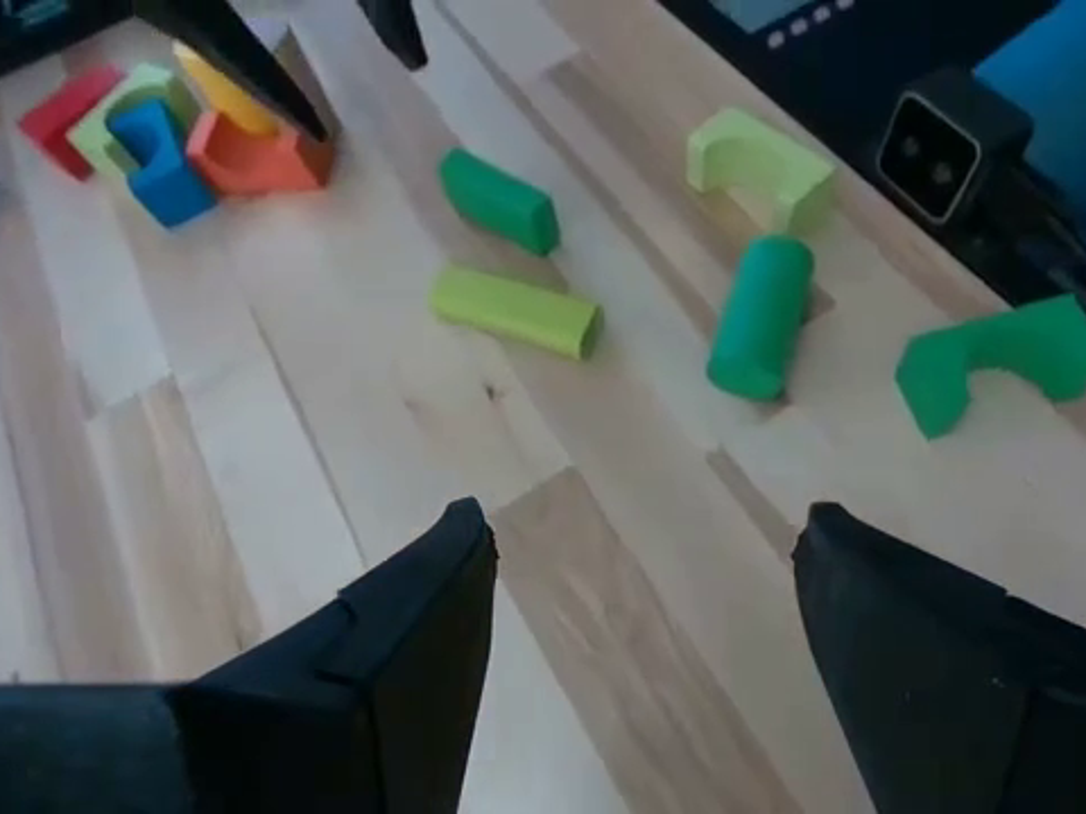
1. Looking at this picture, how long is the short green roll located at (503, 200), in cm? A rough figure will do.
I'd put the short green roll located at (503, 200) at 6 centimeters.
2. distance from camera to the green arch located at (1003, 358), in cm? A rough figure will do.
27 centimeters, roughly.
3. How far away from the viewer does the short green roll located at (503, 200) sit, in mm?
Close to 321 millimeters.
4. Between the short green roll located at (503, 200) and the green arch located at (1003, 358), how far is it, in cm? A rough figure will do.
Roughly 21 centimeters.
